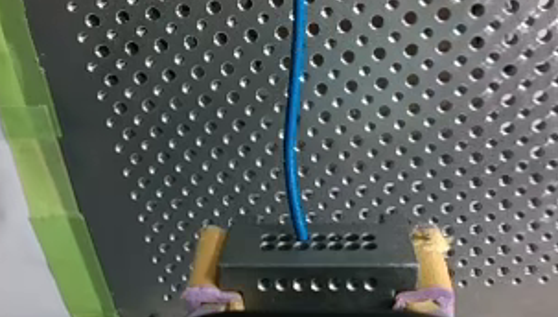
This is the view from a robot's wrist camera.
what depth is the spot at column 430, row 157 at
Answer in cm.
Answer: It's about 37.6 centimeters away.
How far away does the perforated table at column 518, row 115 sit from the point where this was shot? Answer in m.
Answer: Maybe 0.348 meters.
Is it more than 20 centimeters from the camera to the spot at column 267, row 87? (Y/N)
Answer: Y
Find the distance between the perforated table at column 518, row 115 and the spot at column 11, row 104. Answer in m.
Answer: It's about 0.335 meters.
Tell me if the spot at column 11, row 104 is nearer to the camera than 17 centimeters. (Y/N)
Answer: N
